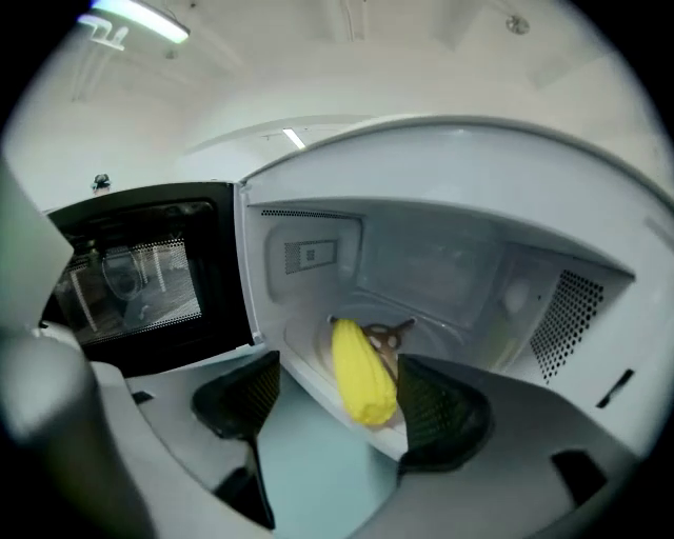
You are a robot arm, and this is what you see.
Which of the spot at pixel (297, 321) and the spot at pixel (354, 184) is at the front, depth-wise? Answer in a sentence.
It looks like the spot at pixel (354, 184) is nearer.
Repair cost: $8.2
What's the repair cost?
$8.2
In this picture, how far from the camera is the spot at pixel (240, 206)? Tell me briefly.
15.1 cm or so.
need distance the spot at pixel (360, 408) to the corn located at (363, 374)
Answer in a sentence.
The distance is about 3.1 cm.
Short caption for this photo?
Robot gripper at an open microwave
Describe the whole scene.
A gripper with two black-tipped jaws faces a white microwave whose door is open to the left. A yellow, corn-shaped object lies at the front of the microwave's interior. The room behind has white walls and ceiling lights.
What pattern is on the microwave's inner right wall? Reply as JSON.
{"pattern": "small dark round holes"}
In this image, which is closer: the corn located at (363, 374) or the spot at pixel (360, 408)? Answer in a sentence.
The nearer one is the spot at pixel (360, 408).
